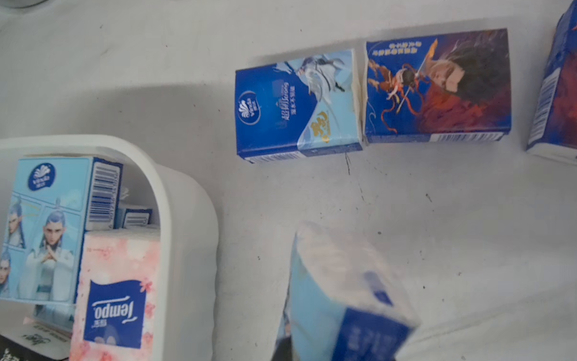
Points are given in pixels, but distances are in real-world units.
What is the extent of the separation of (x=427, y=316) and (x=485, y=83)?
0.401 feet

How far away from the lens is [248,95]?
196mm

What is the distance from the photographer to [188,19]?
0.25 m

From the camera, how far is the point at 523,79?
0.17 m

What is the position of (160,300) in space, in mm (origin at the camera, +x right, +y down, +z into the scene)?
(-55, 50, 155)

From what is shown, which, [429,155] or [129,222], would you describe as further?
[129,222]

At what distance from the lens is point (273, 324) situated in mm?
203

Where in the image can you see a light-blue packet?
[332, 281]

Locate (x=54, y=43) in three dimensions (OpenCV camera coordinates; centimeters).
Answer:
(-19.1, -10.7, 29.5)

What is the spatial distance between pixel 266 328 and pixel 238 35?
0.611 ft

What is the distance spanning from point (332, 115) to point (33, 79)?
26.7 cm

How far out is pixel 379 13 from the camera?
0.20 metres

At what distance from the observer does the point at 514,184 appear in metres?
0.17

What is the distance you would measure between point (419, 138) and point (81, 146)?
0.18 m

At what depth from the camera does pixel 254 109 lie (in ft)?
0.64

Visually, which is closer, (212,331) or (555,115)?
(555,115)

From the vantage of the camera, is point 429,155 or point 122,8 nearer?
point 429,155

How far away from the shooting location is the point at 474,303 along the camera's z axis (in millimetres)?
166
